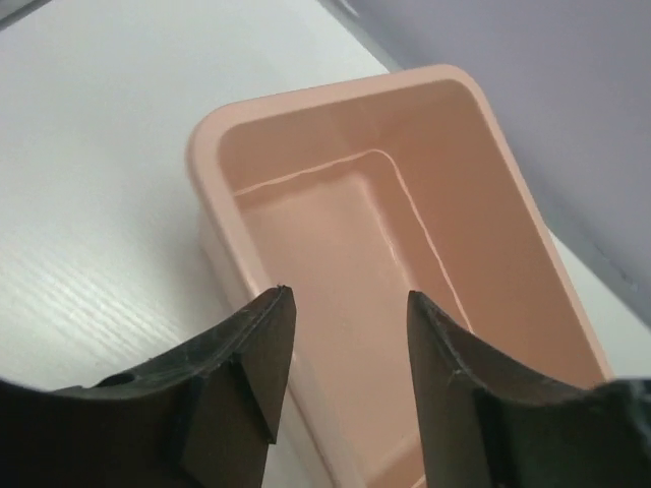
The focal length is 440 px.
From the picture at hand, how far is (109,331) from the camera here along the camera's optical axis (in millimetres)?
306

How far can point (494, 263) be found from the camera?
0.337 meters

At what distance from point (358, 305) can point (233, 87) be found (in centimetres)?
21.8

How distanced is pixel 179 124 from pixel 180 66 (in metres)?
0.053

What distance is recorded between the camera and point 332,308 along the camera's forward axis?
14.82 inches

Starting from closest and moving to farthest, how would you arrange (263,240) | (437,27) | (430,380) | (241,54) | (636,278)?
(430,380) → (263,240) → (241,54) → (437,27) → (636,278)

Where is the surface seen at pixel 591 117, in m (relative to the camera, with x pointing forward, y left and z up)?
(0.433, -0.275, 0.131)

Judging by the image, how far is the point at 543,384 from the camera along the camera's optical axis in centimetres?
6.8

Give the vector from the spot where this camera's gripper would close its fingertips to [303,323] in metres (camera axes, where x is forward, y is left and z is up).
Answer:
(0.214, 0.025, -0.047)

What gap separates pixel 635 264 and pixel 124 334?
1.967 feet

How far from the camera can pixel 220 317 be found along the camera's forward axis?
1.106 feet

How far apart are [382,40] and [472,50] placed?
98 millimetres

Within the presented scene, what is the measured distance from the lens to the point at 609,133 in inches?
17.19

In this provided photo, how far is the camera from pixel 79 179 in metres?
0.323

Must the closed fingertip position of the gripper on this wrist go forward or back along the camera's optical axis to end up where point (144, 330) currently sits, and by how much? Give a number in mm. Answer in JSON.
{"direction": "forward", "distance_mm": 166}

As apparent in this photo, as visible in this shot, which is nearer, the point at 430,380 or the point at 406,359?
the point at 430,380

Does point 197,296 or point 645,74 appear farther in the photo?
point 645,74

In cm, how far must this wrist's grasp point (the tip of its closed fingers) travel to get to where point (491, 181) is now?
20.9

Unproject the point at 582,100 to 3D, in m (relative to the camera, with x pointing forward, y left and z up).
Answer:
(0.424, -0.259, 0.146)

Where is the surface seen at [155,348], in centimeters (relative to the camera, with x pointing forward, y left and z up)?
(31.5, 11.8, -7.3)

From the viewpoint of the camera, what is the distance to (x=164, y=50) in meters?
0.372

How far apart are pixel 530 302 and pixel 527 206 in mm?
85

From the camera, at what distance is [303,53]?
0.432 metres

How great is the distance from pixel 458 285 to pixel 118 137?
29.5 centimetres

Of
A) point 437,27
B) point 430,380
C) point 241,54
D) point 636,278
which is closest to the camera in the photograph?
point 430,380

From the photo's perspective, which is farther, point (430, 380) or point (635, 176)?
point (635, 176)

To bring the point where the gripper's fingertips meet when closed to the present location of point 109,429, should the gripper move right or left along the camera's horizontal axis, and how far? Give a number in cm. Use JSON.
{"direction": "left", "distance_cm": 3.2}
